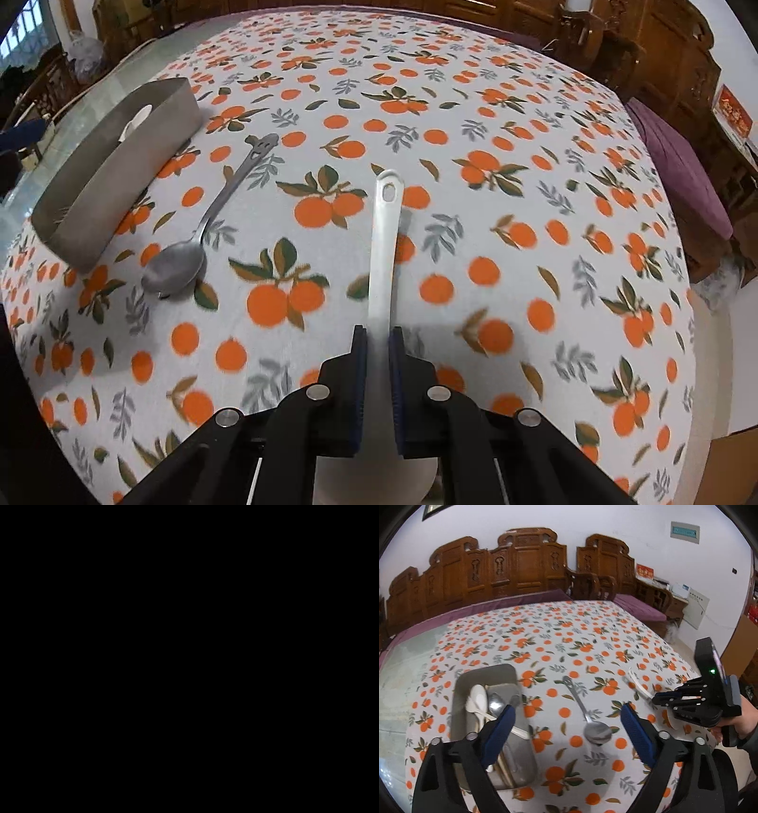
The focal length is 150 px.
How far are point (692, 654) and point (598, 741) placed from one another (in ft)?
5.962

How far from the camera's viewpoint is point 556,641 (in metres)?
0.406

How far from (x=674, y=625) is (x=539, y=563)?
1.643 meters

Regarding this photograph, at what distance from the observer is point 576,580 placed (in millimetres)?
948

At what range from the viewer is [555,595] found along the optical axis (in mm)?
1078

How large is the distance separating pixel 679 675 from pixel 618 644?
0.216m

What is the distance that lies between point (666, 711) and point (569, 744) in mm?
220

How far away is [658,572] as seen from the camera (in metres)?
1.340

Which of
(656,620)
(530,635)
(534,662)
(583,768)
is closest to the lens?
(583,768)

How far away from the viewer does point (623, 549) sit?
44.10 inches

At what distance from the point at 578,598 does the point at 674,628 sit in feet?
4.269

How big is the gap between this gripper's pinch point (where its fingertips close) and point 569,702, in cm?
14.1

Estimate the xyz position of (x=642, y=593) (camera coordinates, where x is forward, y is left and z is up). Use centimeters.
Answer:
(127.1, -79.0, 77.3)

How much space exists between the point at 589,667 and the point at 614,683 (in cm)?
6.9

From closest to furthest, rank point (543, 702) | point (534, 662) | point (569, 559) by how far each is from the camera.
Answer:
point (543, 702), point (534, 662), point (569, 559)

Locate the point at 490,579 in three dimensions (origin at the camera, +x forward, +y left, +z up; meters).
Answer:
(0.941, 0.651, 0.730)

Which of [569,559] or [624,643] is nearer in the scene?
[624,643]

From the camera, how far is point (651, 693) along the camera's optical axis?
291mm

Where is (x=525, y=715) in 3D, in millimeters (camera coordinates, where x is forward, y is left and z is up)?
(239, 75, -86)

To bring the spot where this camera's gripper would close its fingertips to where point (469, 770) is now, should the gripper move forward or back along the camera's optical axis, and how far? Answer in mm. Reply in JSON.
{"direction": "back", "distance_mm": 89}

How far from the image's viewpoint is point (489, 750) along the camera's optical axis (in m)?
0.063

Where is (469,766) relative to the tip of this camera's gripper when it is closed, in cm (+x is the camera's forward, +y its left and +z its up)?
(-8.7, 4.6, -1.2)

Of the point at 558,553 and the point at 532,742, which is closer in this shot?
the point at 532,742

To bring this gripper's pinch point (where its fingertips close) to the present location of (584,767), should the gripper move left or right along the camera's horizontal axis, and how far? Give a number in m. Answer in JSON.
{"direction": "right", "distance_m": 0.025}

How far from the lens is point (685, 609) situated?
1.246m

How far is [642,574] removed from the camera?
4.308ft

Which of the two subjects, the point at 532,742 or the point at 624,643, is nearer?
the point at 532,742
